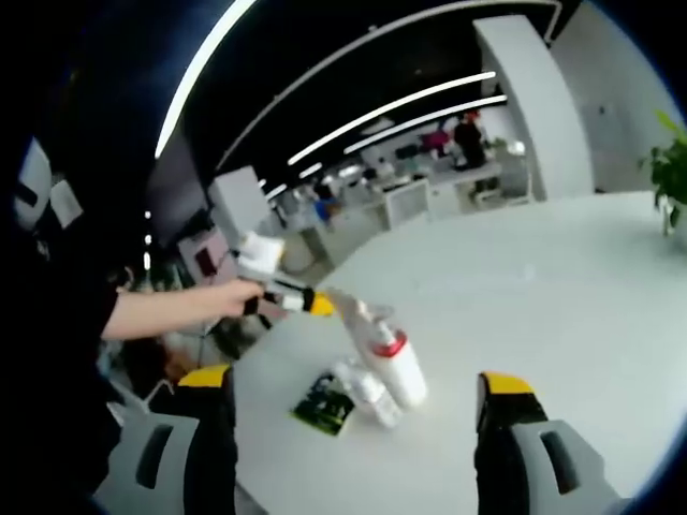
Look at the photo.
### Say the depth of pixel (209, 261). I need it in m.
0.773 m.

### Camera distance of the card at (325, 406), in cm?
33.3 cm.

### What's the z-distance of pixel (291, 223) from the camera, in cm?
350.2 cm.

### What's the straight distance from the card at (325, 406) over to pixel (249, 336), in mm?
1867 mm.

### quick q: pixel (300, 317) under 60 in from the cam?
Yes.

